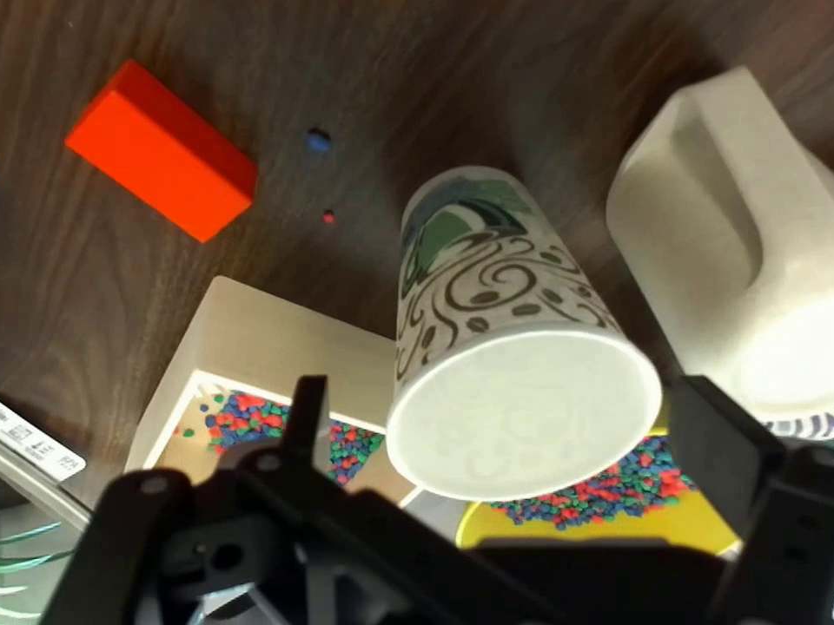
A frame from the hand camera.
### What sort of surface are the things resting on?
They are on a dark brown surface with a wood grain.

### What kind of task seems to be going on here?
Possibly scooping or pouring small colourful pellets

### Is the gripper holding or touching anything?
A patterned paper cup sits between or just beyond the black gripper's fingers, but it isn't clear whether they are touching it.

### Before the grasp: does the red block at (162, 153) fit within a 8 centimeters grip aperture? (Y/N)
Y

